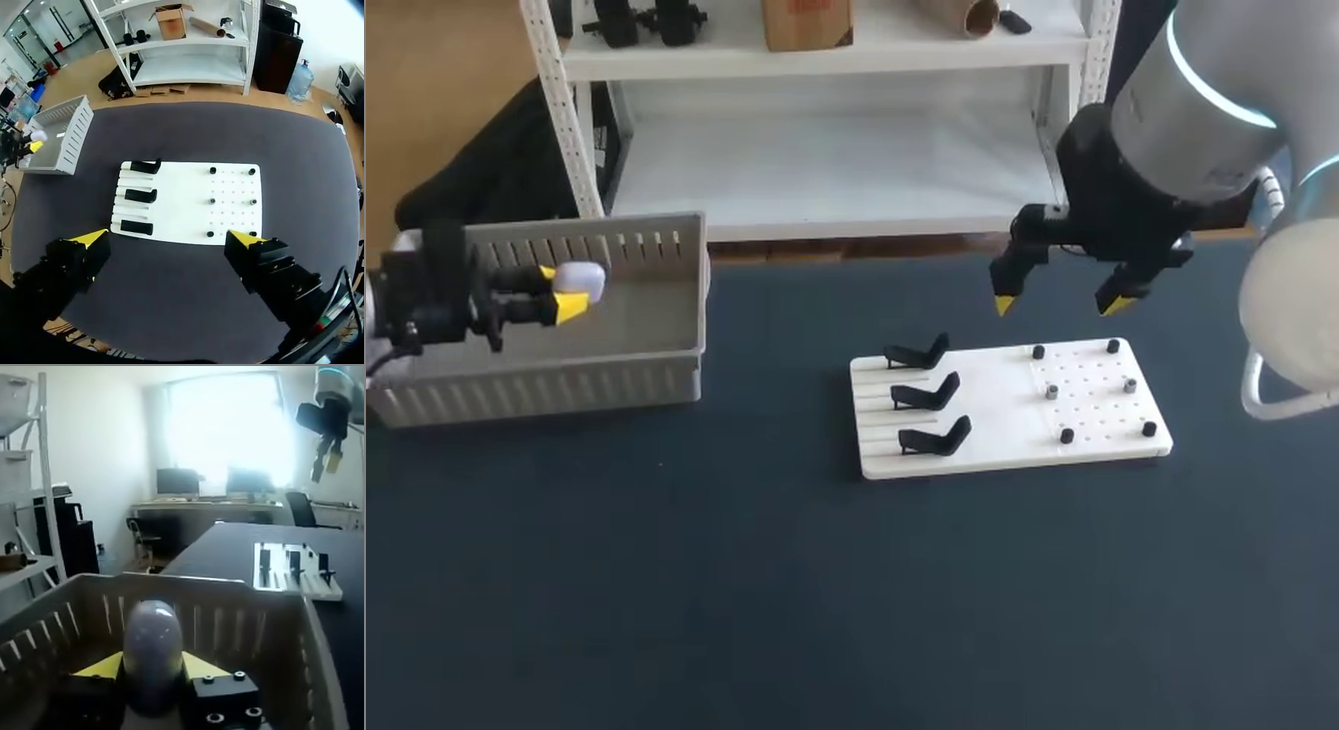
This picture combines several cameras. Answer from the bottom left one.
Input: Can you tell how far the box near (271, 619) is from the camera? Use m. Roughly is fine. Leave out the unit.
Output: 0.19
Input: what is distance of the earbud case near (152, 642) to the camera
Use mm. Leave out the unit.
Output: 91
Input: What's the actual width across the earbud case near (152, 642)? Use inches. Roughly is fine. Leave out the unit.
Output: 1
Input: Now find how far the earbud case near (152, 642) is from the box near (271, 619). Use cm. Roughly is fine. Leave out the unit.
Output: 14
